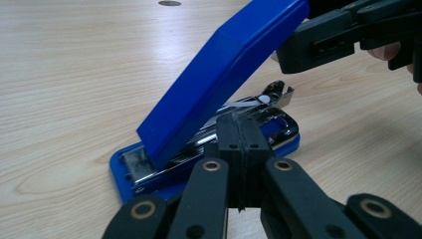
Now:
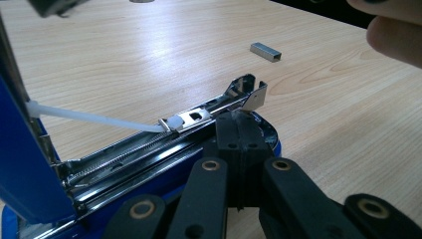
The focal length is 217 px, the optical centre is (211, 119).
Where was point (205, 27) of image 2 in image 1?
hidden
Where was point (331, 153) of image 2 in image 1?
[338, 145]
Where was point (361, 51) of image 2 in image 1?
[368, 64]
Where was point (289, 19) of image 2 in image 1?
hidden
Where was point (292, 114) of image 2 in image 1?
[307, 113]
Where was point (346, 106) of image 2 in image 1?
[352, 110]
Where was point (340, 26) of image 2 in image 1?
hidden
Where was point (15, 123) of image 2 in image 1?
on the gripper
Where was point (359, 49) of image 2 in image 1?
[366, 63]
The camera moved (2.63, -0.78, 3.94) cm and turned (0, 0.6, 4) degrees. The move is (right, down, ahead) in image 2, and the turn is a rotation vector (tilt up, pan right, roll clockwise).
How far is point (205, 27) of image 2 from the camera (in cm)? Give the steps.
Same point in image 1: hidden, so can't triangulate
Estimated depth: about 31.5 cm
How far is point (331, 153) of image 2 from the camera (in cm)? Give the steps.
Same point in image 1: (338, 145)
Lens distortion: small
With the camera's turn undone = (338, 145) rotated by (0, -0.6, -4) degrees = (336, 136)
Shift in y = 136 - 153 = -17 px
Pixels from centre = 136 - 119 = 17 px
Depth = (focal length * move down - pixels from centre * move ahead) / shift = (217 * (-0.78) - 17 * 3.94) / (-17) = (-169.26 - 66.98) / (-17) = -236.24 / (-17) = 13.9 cm
